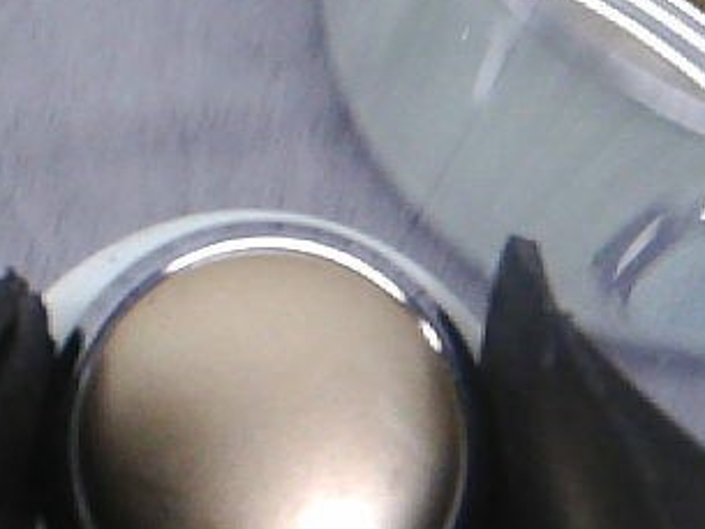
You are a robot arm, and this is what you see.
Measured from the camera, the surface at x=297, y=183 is 0.385 meters away.
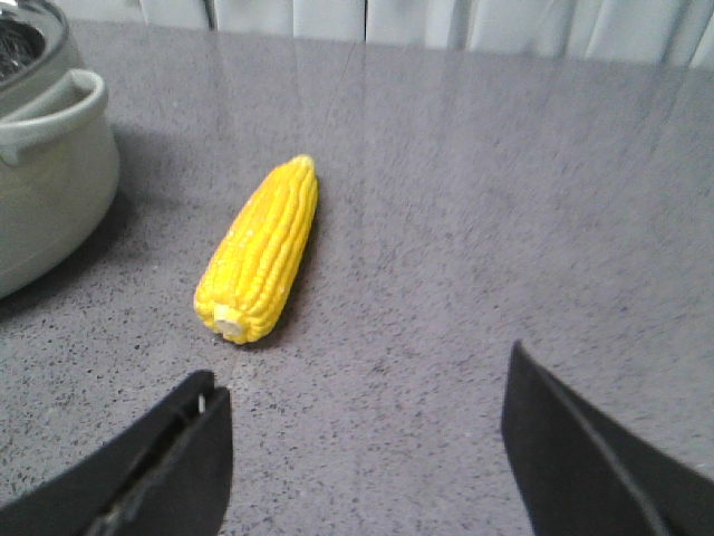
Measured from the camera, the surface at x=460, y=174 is 0.472 meters away.
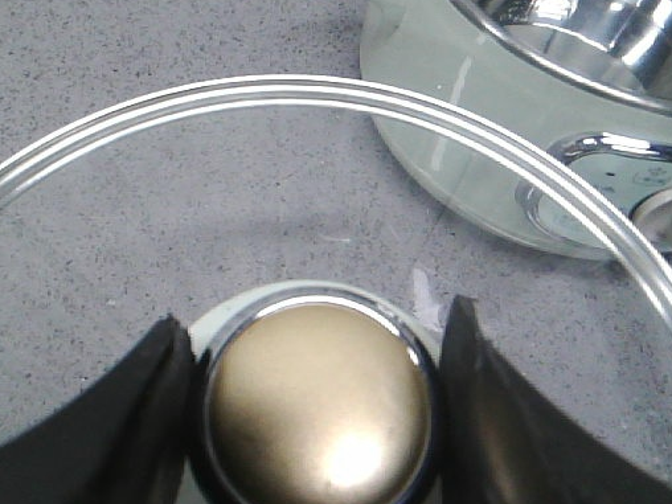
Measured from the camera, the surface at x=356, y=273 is 0.352 meters away.
